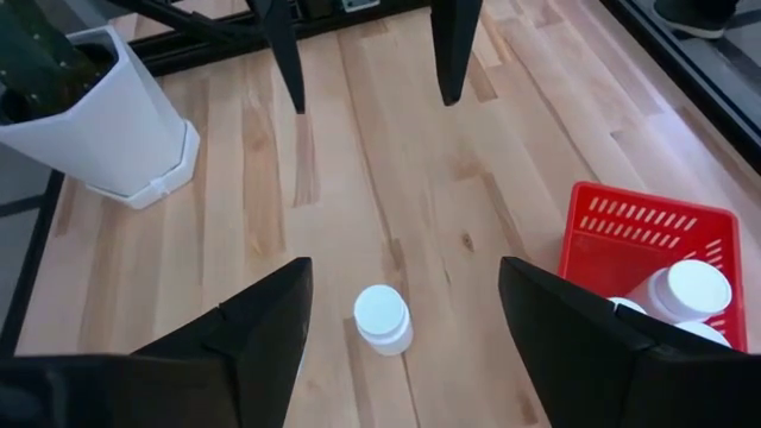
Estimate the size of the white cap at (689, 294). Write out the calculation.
Actual size ≈ 4.0 cm
Opposite edges: (672, 312), (715, 269)
Size in the image = √((715 − 672)² + (312 − 269)²) = 61 px
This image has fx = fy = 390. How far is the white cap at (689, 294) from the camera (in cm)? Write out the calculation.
Depth = focal length × actual size ÷ size in the image = 390 × 4.0 ÷ 61 = 25.6 cm
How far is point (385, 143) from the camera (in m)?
0.436
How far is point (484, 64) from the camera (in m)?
0.477
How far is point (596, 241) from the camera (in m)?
0.344
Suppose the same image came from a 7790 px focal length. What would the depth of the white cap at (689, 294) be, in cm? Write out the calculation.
Depth = focal length × actual size ÷ size in the image = 7790 × 4.0 ÷ 61 = 510.8 cm
